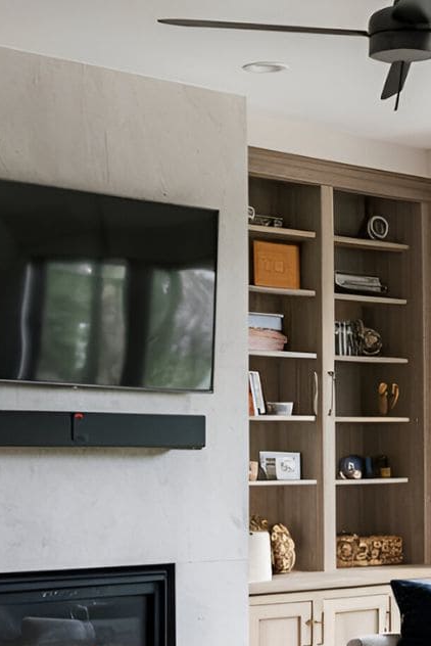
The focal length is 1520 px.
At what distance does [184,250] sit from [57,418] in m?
0.95

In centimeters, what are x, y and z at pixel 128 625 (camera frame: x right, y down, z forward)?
(-35, 121, 604)

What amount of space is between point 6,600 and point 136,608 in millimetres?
651

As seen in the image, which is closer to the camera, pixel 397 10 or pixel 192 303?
pixel 397 10

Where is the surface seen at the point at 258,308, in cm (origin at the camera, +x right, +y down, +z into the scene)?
(21, -7, 733)

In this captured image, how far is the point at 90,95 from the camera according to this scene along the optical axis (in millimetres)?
6015

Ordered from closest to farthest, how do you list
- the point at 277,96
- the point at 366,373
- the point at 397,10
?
1. the point at 397,10
2. the point at 277,96
3. the point at 366,373

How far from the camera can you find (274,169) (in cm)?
703

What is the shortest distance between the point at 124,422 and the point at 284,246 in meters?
1.63

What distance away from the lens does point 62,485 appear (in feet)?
19.0

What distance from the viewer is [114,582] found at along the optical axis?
235 inches

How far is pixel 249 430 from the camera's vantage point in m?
7.26

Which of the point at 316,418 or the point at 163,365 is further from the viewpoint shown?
the point at 316,418

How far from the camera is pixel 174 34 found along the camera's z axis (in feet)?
18.4

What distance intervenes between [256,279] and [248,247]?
15cm

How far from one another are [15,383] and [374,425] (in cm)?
274

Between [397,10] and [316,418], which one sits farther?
[316,418]

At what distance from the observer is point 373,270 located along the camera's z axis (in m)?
7.97

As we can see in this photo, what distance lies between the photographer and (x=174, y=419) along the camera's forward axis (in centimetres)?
613

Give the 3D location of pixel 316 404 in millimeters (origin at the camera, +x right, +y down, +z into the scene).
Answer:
(480, 387, 7242)

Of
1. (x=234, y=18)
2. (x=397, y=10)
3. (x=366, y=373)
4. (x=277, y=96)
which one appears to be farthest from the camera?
(x=366, y=373)

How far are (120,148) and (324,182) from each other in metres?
1.47

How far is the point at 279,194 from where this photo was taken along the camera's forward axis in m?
7.45
